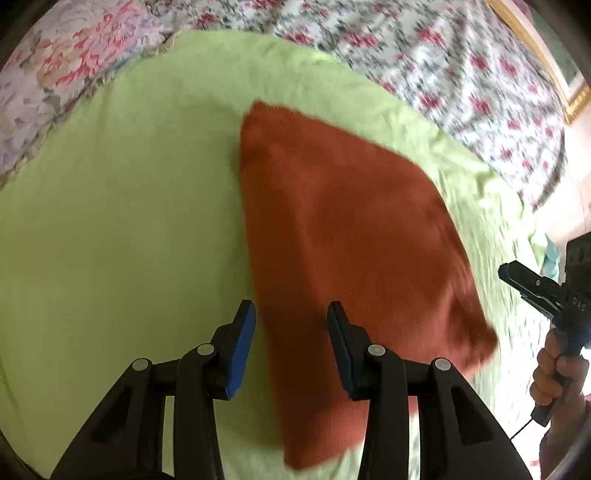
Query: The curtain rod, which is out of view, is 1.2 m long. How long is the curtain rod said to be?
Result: The curtain rod is said to be 1.2 m long.
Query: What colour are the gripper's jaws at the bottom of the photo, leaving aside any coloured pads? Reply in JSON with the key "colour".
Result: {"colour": "black"}
Query: Need depth of point column 331, row 71 from the camera. (in cm) Return JSON.
Result: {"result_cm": 27.9}
Query: How far is the light green sheet @ column 129, row 222 from where the picture was taken in cm? Return JSON.
Result: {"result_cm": 15.0}
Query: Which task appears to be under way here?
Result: Someone seems to be folding a piece of clothing using hand-held grippers.
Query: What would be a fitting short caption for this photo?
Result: Folding a garment on a bed
